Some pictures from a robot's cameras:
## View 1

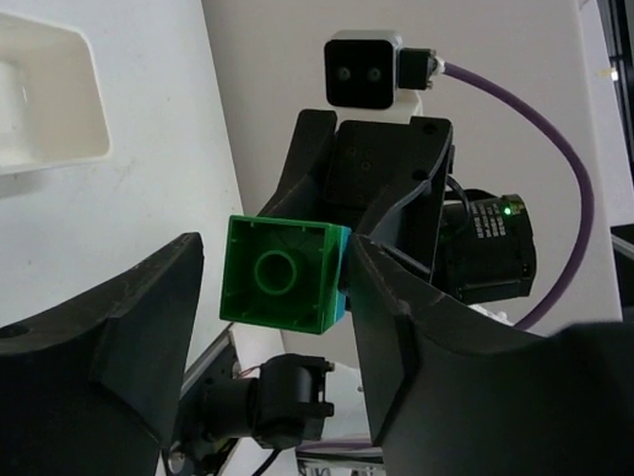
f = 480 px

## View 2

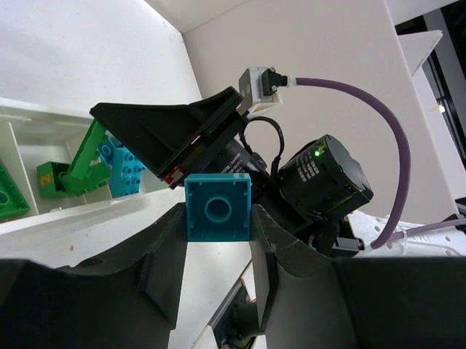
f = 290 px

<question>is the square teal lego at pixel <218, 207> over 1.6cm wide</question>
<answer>Yes.</answer>
